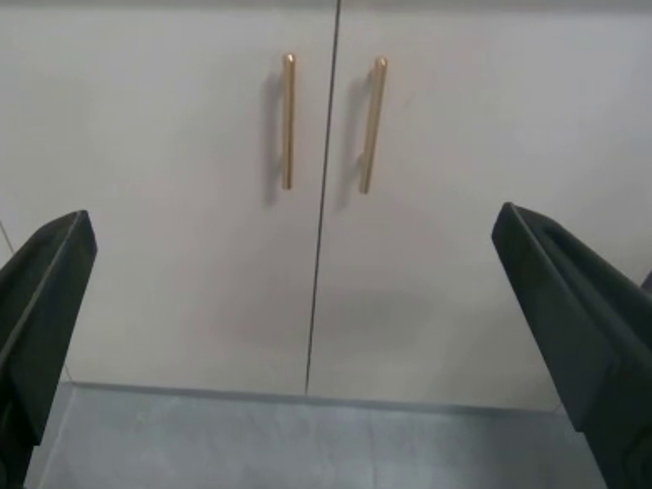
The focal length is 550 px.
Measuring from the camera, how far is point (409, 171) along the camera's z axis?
0.568 metres

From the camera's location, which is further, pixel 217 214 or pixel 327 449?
pixel 327 449

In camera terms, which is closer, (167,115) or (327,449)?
(167,115)

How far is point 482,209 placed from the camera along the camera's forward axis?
0.604m

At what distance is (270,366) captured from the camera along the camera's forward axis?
0.823m

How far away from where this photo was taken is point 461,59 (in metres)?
0.484

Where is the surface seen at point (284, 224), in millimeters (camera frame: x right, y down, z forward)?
(-51, -22, 617)

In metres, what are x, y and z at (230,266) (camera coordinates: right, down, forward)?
(-0.122, 0.028, 0.665)

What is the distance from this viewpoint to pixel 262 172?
0.566 metres

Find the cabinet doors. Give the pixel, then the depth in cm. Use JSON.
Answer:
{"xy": [284, 119], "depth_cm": 48.8}

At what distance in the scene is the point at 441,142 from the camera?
0.544 metres

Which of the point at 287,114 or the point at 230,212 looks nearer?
the point at 287,114

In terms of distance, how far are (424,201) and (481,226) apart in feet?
0.246

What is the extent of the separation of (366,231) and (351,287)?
0.100m

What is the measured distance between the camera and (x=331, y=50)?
475mm

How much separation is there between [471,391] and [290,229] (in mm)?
428

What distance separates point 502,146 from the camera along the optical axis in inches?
21.55

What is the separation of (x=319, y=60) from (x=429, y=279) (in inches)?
12.46
